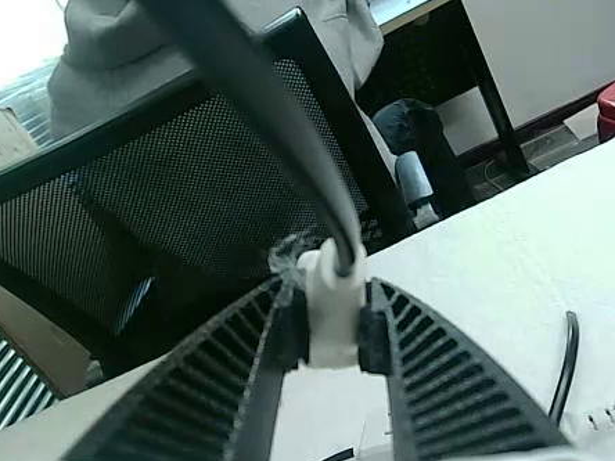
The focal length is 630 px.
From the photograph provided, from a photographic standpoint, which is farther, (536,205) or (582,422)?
(536,205)

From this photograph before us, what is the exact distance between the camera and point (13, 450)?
505 mm

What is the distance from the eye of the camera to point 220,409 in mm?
96

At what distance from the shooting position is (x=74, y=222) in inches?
25.82

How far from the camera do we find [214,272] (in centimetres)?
71.4

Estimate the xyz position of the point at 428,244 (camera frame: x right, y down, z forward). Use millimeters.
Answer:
(87, 10, 448)

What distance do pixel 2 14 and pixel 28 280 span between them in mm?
933

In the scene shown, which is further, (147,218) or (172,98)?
(147,218)

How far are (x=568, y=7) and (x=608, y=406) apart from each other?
1.495 meters

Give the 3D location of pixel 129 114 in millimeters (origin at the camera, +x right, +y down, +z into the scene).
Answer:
(-162, -106, 580)

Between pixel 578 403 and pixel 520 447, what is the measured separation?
0.726 ft

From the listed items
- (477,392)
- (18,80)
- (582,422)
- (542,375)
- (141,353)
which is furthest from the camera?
(18,80)

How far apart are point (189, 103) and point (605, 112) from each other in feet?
2.145

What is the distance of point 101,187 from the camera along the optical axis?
2.079 ft

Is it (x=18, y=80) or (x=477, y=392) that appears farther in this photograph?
(x=18, y=80)

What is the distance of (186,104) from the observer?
22.75 inches

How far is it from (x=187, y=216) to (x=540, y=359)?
0.434 meters

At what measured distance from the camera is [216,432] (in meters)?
0.092

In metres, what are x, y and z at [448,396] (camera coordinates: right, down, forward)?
(0.021, 0.024, 0.094)

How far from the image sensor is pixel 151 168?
0.623 metres

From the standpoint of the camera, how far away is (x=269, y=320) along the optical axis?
11.7cm

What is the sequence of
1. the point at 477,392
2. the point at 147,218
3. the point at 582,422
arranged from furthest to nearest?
the point at 147,218 → the point at 582,422 → the point at 477,392

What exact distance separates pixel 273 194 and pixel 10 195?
25.2 cm
